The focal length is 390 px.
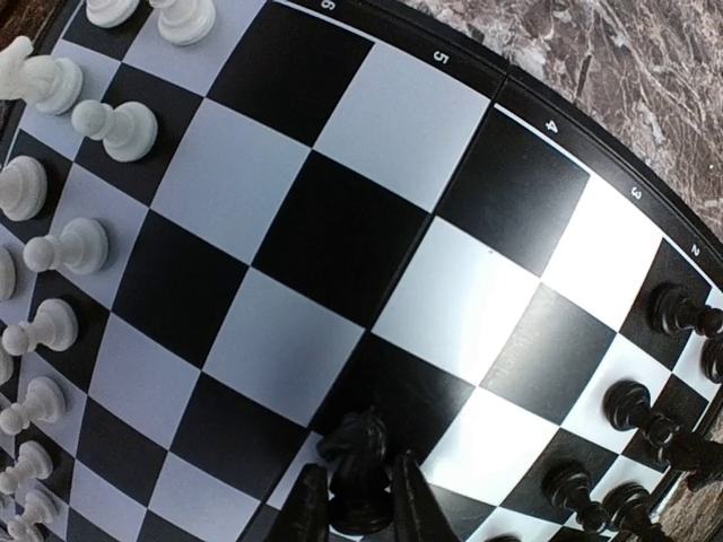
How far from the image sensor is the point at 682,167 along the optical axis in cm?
9.9

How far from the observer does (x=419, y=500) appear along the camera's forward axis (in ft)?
0.228

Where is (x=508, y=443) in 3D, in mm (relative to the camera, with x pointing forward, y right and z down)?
(96, 44, 48)

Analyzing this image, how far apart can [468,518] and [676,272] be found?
0.098 metres

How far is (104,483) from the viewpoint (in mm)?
103

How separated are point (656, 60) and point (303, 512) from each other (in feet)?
0.573

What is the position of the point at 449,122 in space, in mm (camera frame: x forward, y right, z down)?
(86, 23, -36)

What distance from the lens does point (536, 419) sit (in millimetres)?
95

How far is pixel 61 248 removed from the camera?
7.7 cm

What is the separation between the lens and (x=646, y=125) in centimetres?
9.8

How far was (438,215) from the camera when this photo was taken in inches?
3.49

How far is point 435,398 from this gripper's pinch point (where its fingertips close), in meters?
0.029

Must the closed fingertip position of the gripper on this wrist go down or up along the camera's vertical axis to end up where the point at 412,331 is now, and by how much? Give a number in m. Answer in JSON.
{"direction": "up", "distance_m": 0.040}

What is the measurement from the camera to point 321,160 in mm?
88

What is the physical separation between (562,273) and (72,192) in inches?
5.33

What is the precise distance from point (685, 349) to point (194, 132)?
0.159 metres

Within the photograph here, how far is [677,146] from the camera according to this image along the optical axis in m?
0.099

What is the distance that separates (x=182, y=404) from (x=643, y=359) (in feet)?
0.444

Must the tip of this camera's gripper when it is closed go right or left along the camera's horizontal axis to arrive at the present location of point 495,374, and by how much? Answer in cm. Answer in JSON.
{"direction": "right", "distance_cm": 3.5}

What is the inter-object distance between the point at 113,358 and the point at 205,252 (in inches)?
1.74

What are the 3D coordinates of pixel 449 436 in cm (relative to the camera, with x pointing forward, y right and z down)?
(9.6, 2.6, 4.4)

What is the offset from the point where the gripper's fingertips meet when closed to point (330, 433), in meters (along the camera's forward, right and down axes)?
(0.002, -0.008, -0.012)
